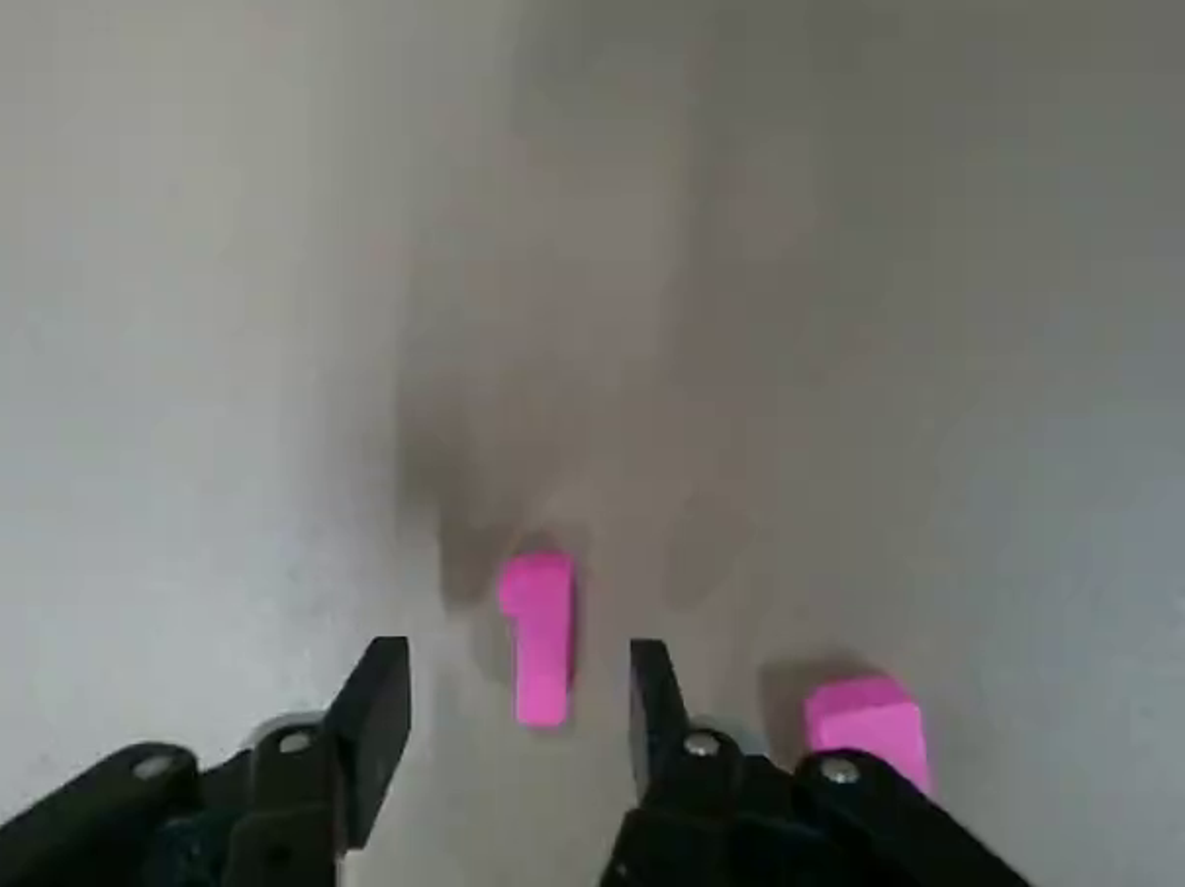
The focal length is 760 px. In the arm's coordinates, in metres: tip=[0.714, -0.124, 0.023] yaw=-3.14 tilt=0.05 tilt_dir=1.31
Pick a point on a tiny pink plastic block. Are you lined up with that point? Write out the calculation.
Tiny pink plastic block: at (868, 715)
Going straight down, the gripper lands at: (526, 642)
Offset right in the picture ≈ 0.076 m
Offset up in the picture ≈ -0.016 m
Picture right, in the arm's axes = (cos(yaw), sin(yaw)) = (cos(-3.14), sin(-3.14)) = (-1.000, -0.002)
Picture up, in the arm's axes = (-sin(yaw), cos(yaw)) = (0.002, -1.000)
Move = offset right · picture right + offset up · picture up = 0.076 · (-1.000, -0.002) + (-0.016) · (0.002, -1.000) = (-0.076, 0.016) m
Target = tip + move = (0.714, -0.124) + (-0.076, 0.016) = (0.638, -0.108) m
Distance to move = √((-0.076)² + 0.016²) = 0.078 m
Lined up (within 0.02 m)? 0.078 ≥ 0.02, so no
